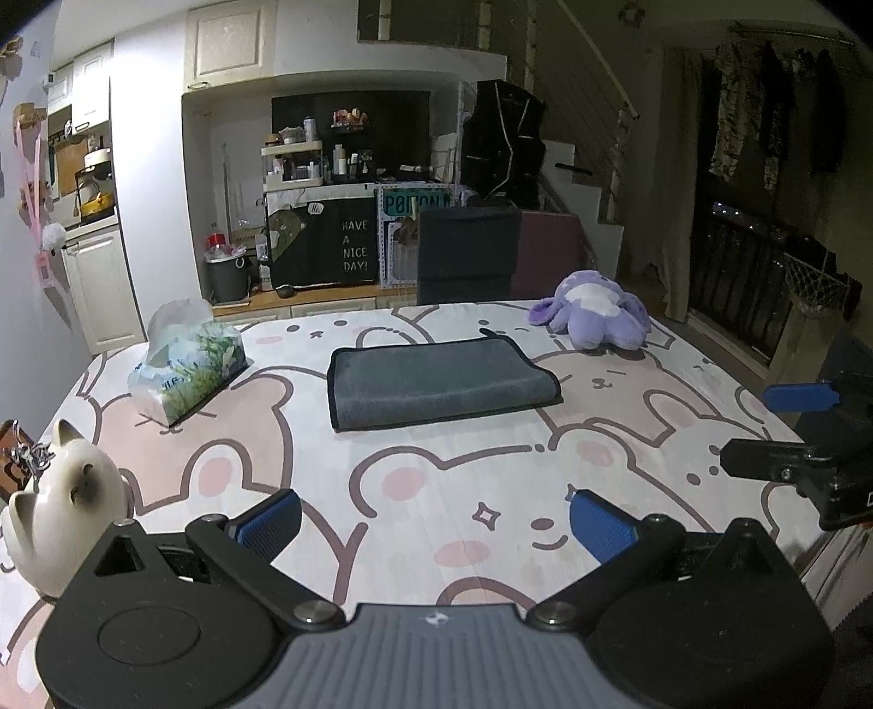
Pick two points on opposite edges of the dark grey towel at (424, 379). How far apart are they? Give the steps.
True size ≈ 30.2 cm
Edges: (327, 393), (537, 365)
Size in the image = √((537 - 327)² + (393 - 365)²) = 212 px
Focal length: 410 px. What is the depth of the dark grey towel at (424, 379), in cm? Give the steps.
Depth = focal length · true size / size in the image = 410 · 30.2 / 212 = 58.4 cm
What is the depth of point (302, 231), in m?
2.016
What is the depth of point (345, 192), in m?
1.947
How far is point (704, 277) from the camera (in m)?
2.581
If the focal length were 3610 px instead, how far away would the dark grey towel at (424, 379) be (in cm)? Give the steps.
Depth = focal length · true size / size in the image = 3610 · 30.2 / 212 = 514.3 cm
